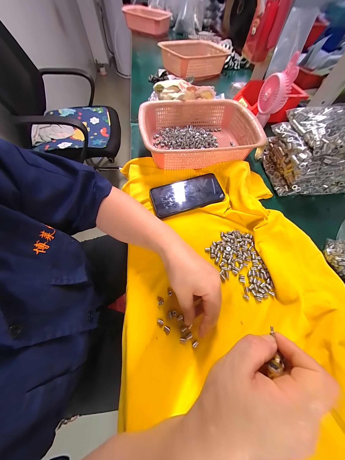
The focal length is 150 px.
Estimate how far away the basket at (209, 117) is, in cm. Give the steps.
Edges: (141, 136), (265, 134)
True size across the view ≈ 33.1 cm
Size in pixels = √((265 - 141)² + (136 - 134)²) = 124 px
Distance = focal length · true size / size in pixels = 150 · 33.1 / 124 = 40.0 cm
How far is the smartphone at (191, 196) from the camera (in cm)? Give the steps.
Edges: (152, 205), (219, 184)
True size across the view ≈ 16.2 cm
Size in pixels = √((219 - 152)² + (205 - 184)²) = 70 px
Distance = focal length · true size / size in pixels = 150 · 16.2 / 70 = 34.7 cm
